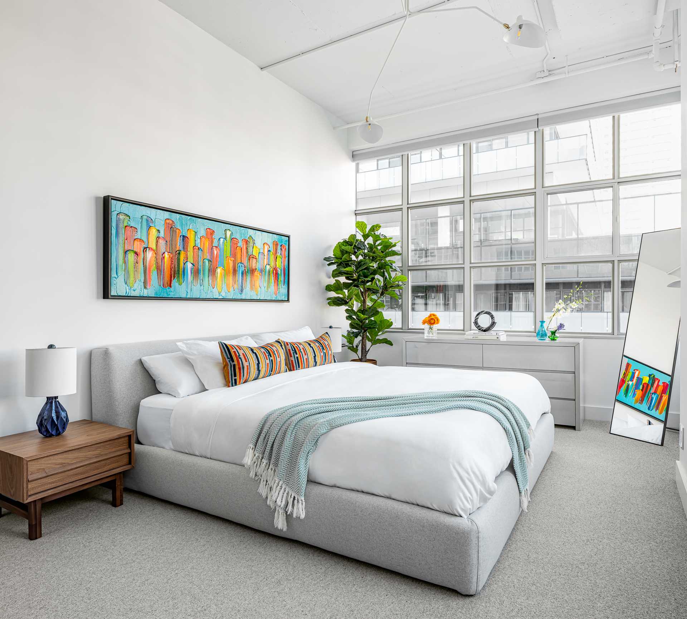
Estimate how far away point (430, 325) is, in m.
5.090
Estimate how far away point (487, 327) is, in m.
5.023
